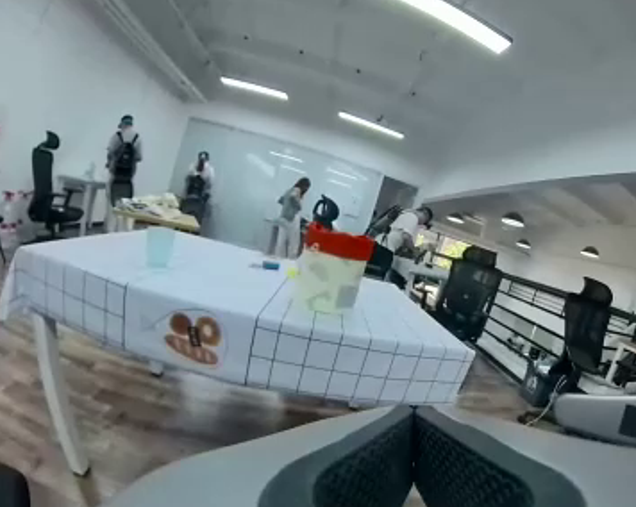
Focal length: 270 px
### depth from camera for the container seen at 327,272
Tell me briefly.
About 0.69 metres.

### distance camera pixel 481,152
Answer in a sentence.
Its depth is about 3.78 metres.

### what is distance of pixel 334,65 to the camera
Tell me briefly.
Maybe 4.57 metres.

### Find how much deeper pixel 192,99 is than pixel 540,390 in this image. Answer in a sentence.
Pixel 192,99 sits 4.21 metres further back.

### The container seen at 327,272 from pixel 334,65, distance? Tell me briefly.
Close to 5.24 metres.

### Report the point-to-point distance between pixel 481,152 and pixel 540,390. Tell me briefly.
Approximately 3.80 metres.

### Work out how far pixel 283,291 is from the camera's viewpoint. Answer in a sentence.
It's roughly 0.81 metres from the lens.

